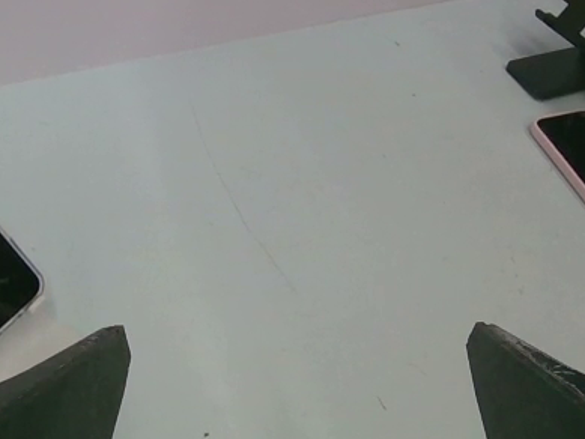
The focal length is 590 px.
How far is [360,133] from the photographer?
594 millimetres

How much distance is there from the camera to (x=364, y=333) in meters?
0.445

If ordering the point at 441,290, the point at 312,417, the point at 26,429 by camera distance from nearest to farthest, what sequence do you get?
the point at 26,429
the point at 312,417
the point at 441,290

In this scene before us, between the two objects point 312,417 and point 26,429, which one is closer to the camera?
point 26,429

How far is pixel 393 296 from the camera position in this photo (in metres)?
0.467

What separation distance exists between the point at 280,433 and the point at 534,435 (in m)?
0.313

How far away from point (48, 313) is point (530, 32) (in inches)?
24.53

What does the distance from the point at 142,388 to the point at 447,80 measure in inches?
18.00

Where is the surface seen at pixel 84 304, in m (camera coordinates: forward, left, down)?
(0.459, 0.162, 0.067)

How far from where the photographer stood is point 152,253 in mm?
492

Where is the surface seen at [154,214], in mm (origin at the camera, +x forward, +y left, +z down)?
(520, 121, -4)

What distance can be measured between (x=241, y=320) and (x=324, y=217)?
4.95 inches

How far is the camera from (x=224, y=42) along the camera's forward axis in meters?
0.689

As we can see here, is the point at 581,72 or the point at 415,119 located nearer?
the point at 415,119

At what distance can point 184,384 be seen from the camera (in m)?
0.416

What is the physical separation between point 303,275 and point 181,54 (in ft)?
1.083

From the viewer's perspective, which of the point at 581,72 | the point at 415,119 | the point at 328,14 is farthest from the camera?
the point at 328,14

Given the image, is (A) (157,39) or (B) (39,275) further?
(A) (157,39)

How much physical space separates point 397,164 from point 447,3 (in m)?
0.306

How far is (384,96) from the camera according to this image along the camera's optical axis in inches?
24.84

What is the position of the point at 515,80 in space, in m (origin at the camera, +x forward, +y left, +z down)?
(0.655, -0.248, -0.154)

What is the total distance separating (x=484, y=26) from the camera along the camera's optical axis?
72.4cm

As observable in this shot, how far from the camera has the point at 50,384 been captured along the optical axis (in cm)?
10.4
